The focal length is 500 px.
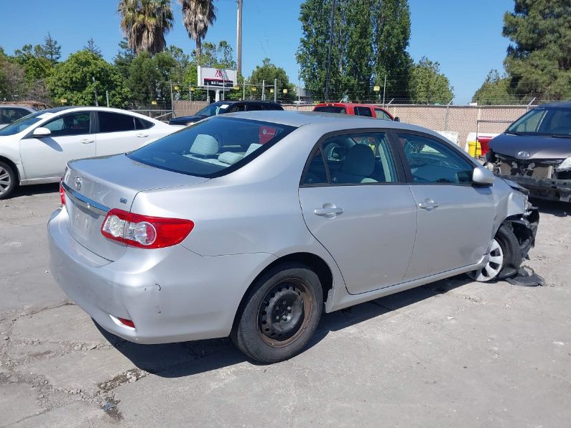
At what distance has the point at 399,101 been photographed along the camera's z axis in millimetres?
42015

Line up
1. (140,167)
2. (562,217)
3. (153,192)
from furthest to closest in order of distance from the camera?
(562,217)
(140,167)
(153,192)

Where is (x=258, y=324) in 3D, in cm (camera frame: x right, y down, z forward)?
(-18, 74, 335)

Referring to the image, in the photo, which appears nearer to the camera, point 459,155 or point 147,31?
point 459,155

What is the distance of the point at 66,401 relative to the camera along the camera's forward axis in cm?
303

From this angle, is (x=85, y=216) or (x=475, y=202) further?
(x=475, y=202)

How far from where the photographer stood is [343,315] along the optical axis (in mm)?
4437

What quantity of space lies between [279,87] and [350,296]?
140 feet

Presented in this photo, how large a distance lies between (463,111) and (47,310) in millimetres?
21758

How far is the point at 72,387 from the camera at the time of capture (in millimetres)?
3180

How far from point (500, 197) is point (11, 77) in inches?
1523

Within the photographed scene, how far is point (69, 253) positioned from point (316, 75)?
40.9 m

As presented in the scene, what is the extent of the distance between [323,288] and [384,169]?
1.11 m

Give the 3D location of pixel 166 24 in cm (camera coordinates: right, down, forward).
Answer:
(-931, -1493, 3945)

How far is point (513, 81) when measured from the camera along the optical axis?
40052 mm

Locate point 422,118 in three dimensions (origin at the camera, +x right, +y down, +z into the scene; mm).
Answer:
(6884, -4775, 25164)

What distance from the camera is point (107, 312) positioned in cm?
298

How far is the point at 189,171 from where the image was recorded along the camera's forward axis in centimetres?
337

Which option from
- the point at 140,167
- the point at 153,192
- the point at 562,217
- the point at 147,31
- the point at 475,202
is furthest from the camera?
the point at 147,31

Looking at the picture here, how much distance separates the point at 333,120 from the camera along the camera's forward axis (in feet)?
13.2

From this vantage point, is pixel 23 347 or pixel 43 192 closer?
pixel 23 347

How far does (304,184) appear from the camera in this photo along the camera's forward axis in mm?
3472

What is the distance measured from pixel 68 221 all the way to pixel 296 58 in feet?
136
